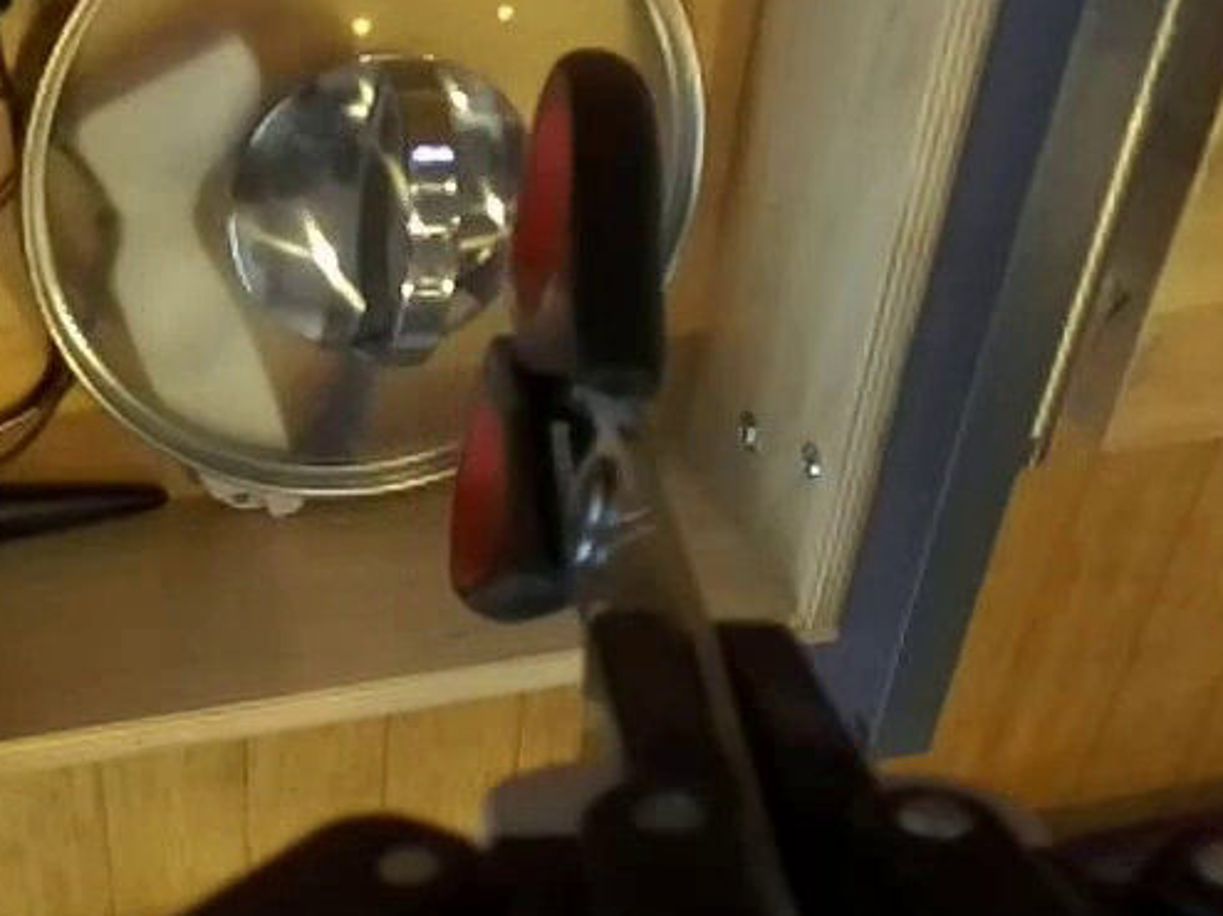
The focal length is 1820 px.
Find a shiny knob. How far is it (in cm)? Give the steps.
Position in the image: (352, 211)
Opposite edges: (336, 353), (399, 55)
Span in the image = sqrt((399 - 336)^2 + (353 - 55)^2) = 305 px
Actual span ≈ 7.6 cm
Distance = focal length * actual span / span in the image = 1820 * 7.6 / 305 = 45.4 cm
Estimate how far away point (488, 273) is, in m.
0.439
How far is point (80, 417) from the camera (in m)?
0.507
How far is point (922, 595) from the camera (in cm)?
45.6
